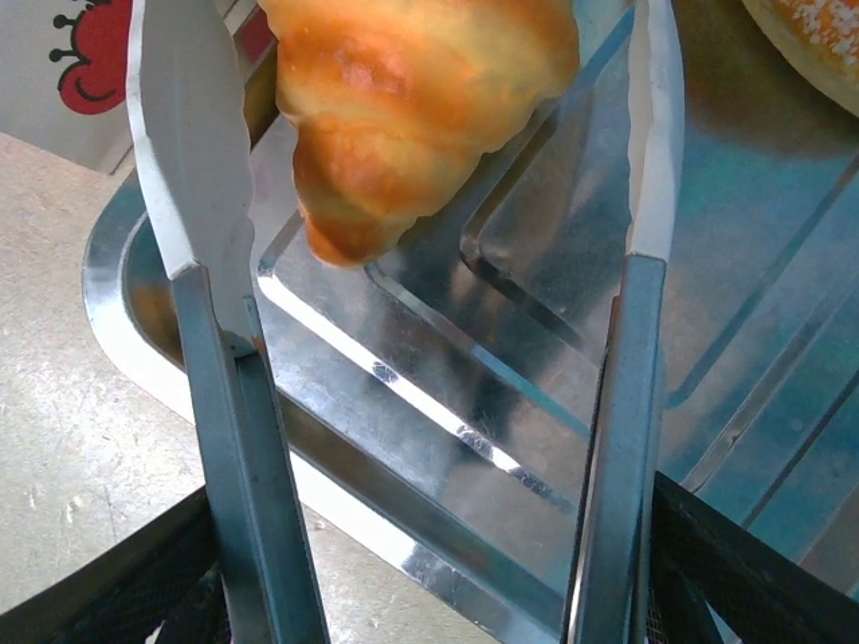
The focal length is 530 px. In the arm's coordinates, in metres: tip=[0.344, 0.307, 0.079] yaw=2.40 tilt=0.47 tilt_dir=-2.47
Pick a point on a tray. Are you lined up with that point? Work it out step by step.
Tray: pixel (436, 368)
Spot straight below the gripper: (422, 419)
Offset right in the picture ≈ 0.004 m
Offset up in the picture ≈ 0.016 m
Picture right, in the arm's axes = (cos(yaw), sin(yaw)) = (cos(2.40), sin(2.40)) = (-0.737, 0.675)
Picture up, in the arm's axes = (-sin(yaw), cos(yaw)) = (-0.675, -0.737)
Move = offset right × picture right + offset up × picture up = 0.004 × (-0.737, 0.675) + 0.016 × (-0.675, -0.737) = (-0.014, -0.009) m
New position = tip + move = (0.344, 0.307) + (-0.014, -0.009) = (0.330, 0.298) m
Distance to move = √((-0.014)² + (-0.009)²) = 0.017 m
Lined up (within 0.02 m)? 0.017 < 0.02, so yes
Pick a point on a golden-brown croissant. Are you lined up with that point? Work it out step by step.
Golden-brown croissant: pixel (397, 90)
Spot straight below the gripper: (422, 419)
Offset right in the picture ≈ -0.006 m
Offset up in the picture ≈ 0.084 m
Picture right, in the arm's axes = (cos(yaw), sin(yaw)) = (cos(2.40), sin(2.40)) = (-0.737, 0.675)
Picture up, in the arm's axes = (-sin(yaw), cos(yaw)) = (-0.675, -0.737)
Move = offset right × picture right + offset up × picture up = -0.006 × (-0.737, 0.675) + 0.084 × (-0.675, -0.737) = (-0.052, -0.066) m
New position = tip + move = (0.344, 0.307) + (-0.052, -0.066) = (0.292, 0.241) m
Distance to move = √((-0.052)² + (-0.066)²) = 0.084 m
Lined up (within 0.02 m)? 0.084 ≥ 0.02, so no
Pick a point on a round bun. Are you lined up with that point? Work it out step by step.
Round bun: pixel (815, 32)
Spot straight below the gripper: (422, 419)
Offset right in the picture ≈ 0.102 m
Offset up in the picture ≈ 0.105 m
Picture right, in the arm's axes = (cos(yaw), sin(yaw)) = (cos(2.40), sin(2.40)) = (-0.737, 0.675)
Picture up, in the arm's axes = (-sin(yaw), cos(yaw)) = (-0.675, -0.737)
Move = offset right × picture right + offset up × picture up = 0.102 × (-0.737, 0.675) + 0.105 × (-0.675, -0.737) = (-0.146, -0.009) m
New position = tip + move = (0.344, 0.307) + (-0.146, -0.009) = (0.198, 0.298) m
Distance to move = √((-0.146)² + (-0.009)²) = 0.146 m
Lined up (within 0.02 m)? 0.146 ≥ 0.02, so no
